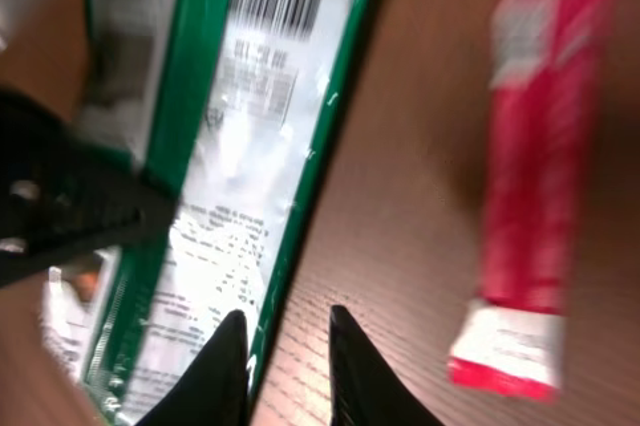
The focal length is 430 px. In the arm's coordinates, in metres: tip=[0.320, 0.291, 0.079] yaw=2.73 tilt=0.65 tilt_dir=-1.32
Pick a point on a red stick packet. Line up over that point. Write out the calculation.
Red stick packet: pixel (551, 12)
Going straight down, the gripper lands at: (370, 289)
Gap right in the picture ≈ 0.065 m
Gap up in the picture ≈ 0.098 m
Picture right, in the arm's axes = (cos(yaw), sin(yaw)) = (cos(2.73), sin(2.73)) = (-0.916, 0.400)
Picture up, in the arm's axes = (-sin(yaw), cos(yaw)) = (-0.400, -0.916)
Move = gap right · picture right + gap up · picture up = 0.065 · (-0.916, 0.400) + 0.098 · (-0.400, -0.916) = (-0.099, -0.064) m
New position = tip + move = (0.320, 0.291) + (-0.099, -0.064) = (0.221, 0.227) m
Distance to move = √((-0.099)² + (-0.064)²) = 0.118 m
Lined up already (within 0.02 m)? 0.118 ≥ 0.02, so no
